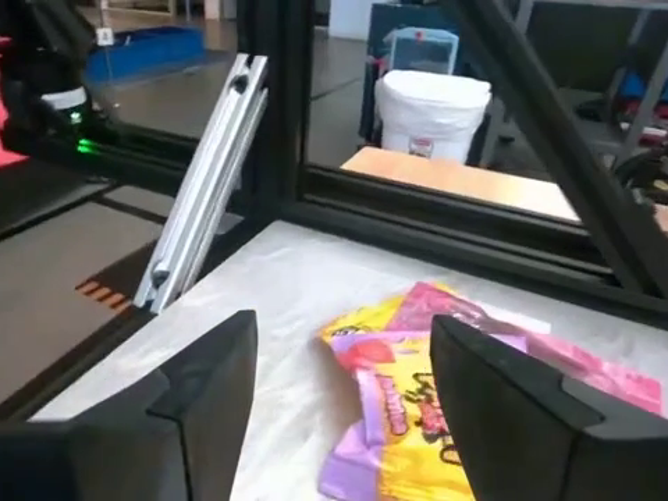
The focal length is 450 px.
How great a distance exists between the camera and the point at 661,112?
303.9 cm

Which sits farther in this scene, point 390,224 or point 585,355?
point 390,224

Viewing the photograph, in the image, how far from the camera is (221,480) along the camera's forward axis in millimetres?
77

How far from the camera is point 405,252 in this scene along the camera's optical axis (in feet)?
0.916

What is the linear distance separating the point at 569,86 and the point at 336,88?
1.653m

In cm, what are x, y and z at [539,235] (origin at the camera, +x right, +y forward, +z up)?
(12.5, 28.4, 0.9)

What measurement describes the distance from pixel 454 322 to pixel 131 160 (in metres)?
0.329

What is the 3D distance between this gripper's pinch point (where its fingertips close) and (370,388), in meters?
0.067

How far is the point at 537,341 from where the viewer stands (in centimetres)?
21.5

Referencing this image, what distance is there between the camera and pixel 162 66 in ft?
11.353

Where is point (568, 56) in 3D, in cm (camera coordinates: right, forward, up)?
(133.5, 266.1, 110.9)

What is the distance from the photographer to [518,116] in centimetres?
22.2

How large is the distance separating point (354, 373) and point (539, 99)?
15.2 cm

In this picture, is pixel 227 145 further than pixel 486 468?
Yes

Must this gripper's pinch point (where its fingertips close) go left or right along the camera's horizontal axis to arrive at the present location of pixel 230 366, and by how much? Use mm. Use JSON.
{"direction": "left", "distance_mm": 21}

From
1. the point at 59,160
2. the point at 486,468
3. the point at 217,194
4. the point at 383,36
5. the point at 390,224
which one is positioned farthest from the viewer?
the point at 383,36

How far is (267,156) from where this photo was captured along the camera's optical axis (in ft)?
0.898

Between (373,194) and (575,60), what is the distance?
2.902m

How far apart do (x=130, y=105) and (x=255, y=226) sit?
307.3cm

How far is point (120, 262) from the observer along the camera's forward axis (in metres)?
1.726

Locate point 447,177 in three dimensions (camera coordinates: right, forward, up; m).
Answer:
(0.096, 0.393, 0.062)

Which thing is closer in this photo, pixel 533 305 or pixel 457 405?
pixel 457 405

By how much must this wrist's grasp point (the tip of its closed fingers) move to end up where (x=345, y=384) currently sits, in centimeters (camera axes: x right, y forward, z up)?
(0.1, 7.9, -3.7)

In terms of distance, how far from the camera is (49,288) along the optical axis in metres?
1.549

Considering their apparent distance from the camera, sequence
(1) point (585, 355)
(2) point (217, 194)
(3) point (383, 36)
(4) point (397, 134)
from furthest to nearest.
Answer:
(3) point (383, 36)
(4) point (397, 134)
(2) point (217, 194)
(1) point (585, 355)

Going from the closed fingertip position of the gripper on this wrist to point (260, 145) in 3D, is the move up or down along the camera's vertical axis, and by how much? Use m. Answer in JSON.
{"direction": "up", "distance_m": 0.082}

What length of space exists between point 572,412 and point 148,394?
0.197ft
